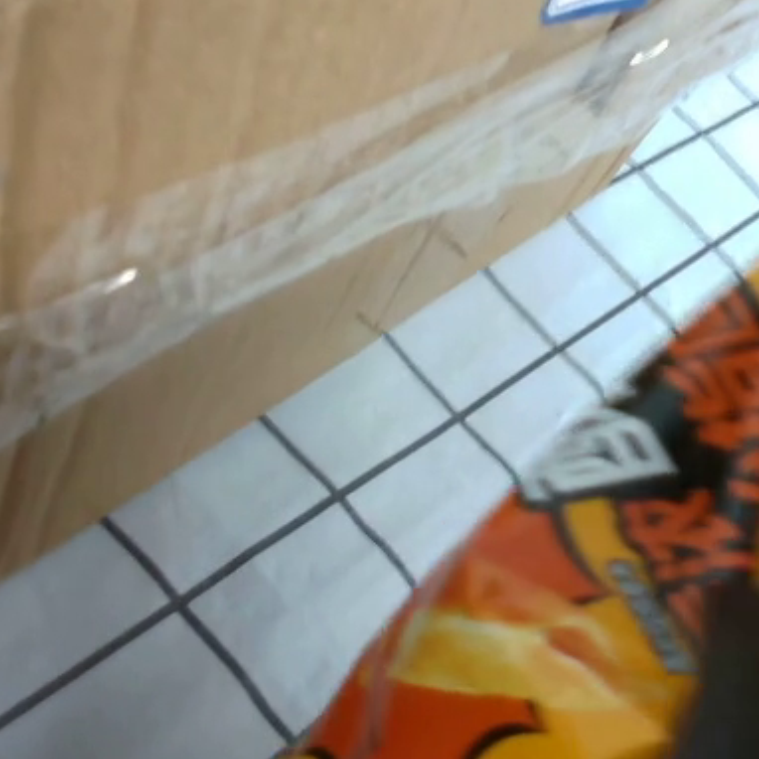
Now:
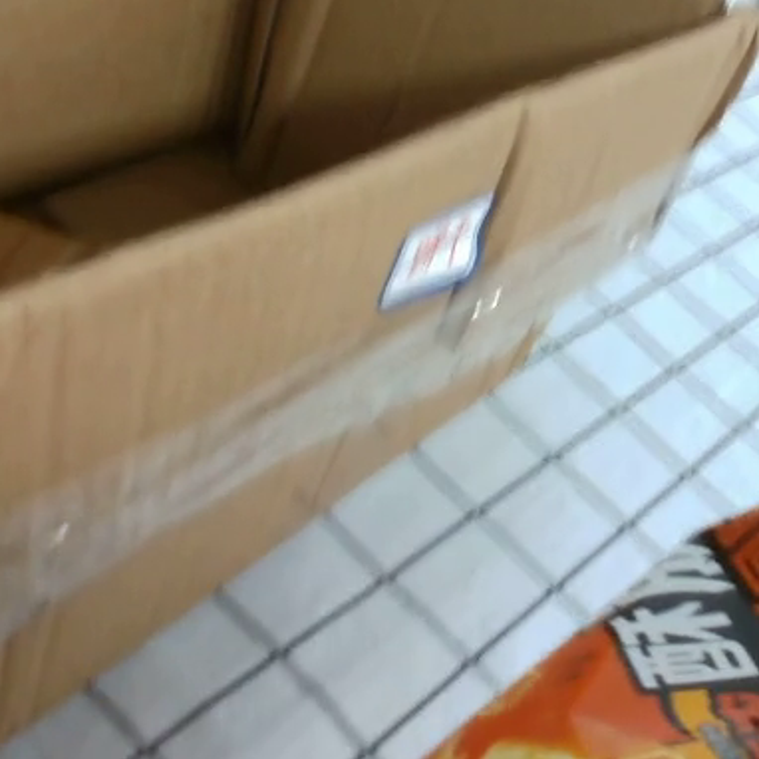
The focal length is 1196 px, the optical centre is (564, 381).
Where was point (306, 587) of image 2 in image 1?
[369, 417]
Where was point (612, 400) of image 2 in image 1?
[708, 230]
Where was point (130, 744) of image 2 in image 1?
[162, 593]
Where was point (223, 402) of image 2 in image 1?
[347, 114]
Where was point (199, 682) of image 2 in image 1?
[245, 522]
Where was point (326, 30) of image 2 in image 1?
out of view
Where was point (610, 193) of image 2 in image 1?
out of view
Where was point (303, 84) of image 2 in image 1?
out of view
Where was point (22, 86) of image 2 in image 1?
out of view
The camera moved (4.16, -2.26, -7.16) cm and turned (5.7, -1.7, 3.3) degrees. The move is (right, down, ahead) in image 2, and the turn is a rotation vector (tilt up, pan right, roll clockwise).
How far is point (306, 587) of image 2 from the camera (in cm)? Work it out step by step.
Match in image 1: (369, 417)
Lens distortion: small
With the camera's turn undone = (369, 417) rotated by (-5.7, 1.7, -3.3) degrees = (410, 547)
Disparity in x = 410 - 306 = 104 px
Pixels from centre = 410 - 564 = -154 px
Depth = (focal length · move right - pixels from centre · move ahead) / disparity = (1196 · 4.16 - (-154) · (-7.16)) / 104 = (4975.36 - 1102.64) / 104 = 3872.72 / 104 = 37.2 cm
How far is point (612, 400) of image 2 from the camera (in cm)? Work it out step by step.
Match in image 1: (708, 230)
Lens distortion: small
With the camera's turn undone = (708, 230) rotated by (-5.7, 1.7, -3.3) degrees = (737, 340)
Disparity in x = 737 - 612 = 125 px
Pixels from centre = 737 - 564 = 173 px
Depth = (focal length · move right - pixels from centre · move ahead) / disparity = (1196 · 4.16 - 173 · (-7.16)) / 125 = (4975.36 - (-1238.68)) / 125 = 6214.04 / 125 = 49.7 cm
